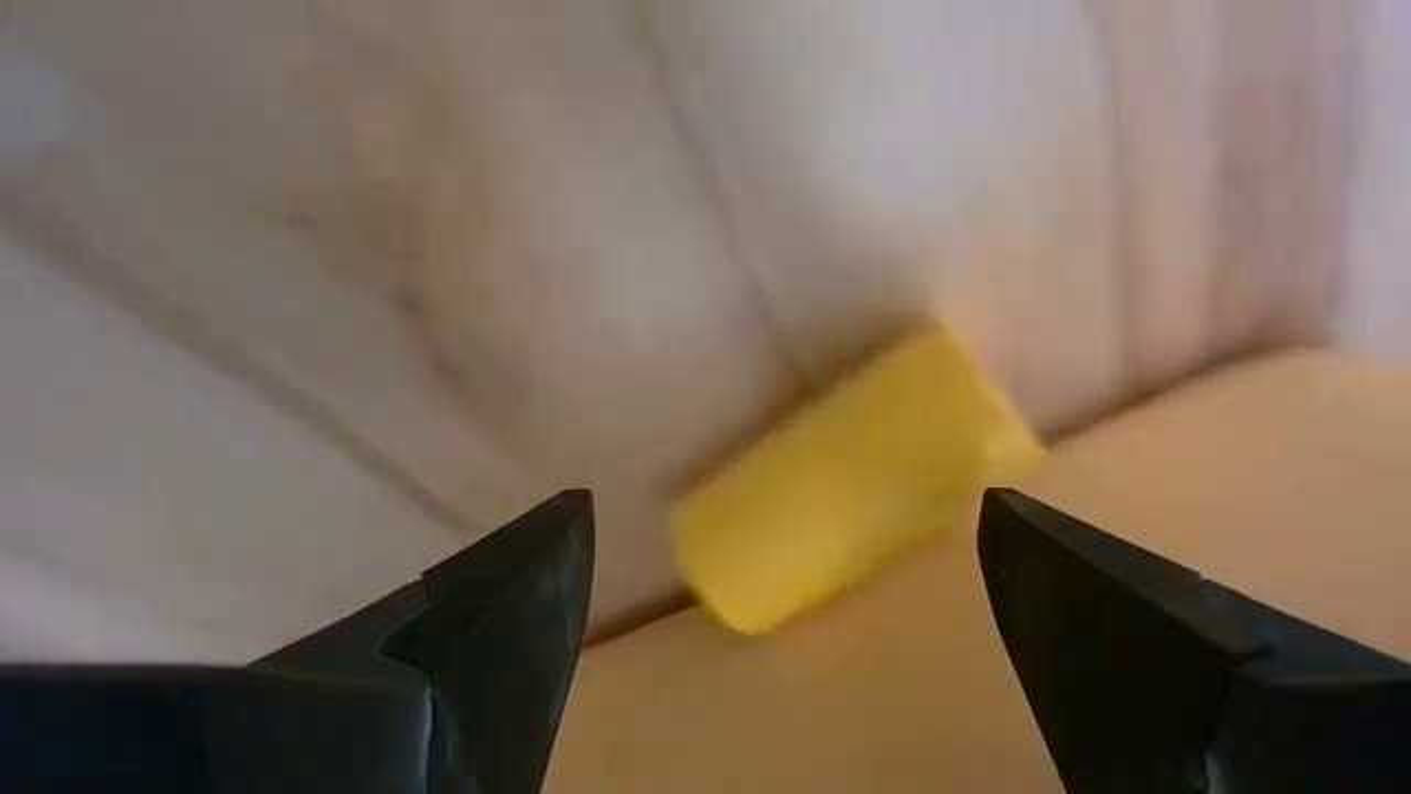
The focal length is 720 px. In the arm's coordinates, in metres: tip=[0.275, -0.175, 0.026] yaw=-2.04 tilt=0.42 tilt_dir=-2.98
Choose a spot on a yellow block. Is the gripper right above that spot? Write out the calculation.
Yellow block: pixel (766, 550)
Spot straight below the gripper: (729, 395)
Error right in the picture ≈ 0.003 m
Error up in the picture ≈ -0.026 m
Picture right, in the arm's axes = (cos(yaw), sin(yaw)) = (cos(-2.04), sin(-2.04)) = (-0.452, -0.892)
Picture up, in the arm's axes = (-sin(yaw), cos(yaw)) = (0.892, -0.452)
Move = error right × picture right + error up × picture up = 0.003 × (-0.452, -0.892) + (-0.026) × (0.892, -0.452) = (-0.025, 0.009) m
Goal = tip + move = (0.275, -0.175) + (-0.025, 0.009) = (0.250, -0.166) m
Distance to move = √((-0.025)² + 0.009²) = 0.027 m
Lined up (within 0.02 m)? 0.027 ≥ 0.02, so no
